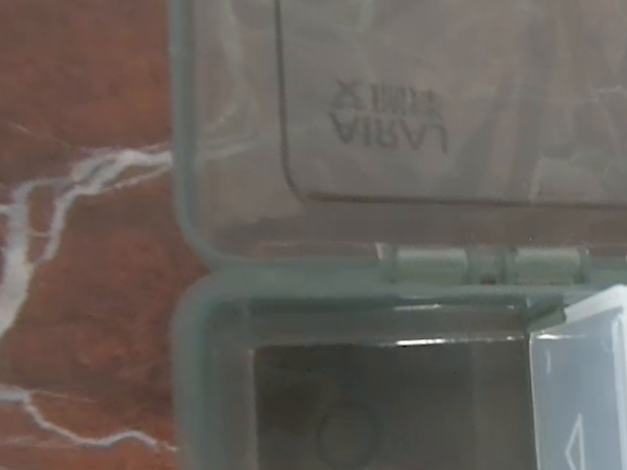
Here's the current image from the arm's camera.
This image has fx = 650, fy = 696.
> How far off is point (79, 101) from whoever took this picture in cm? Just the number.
17.5
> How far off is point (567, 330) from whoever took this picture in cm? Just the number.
13.3
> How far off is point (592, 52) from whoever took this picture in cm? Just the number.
18.3
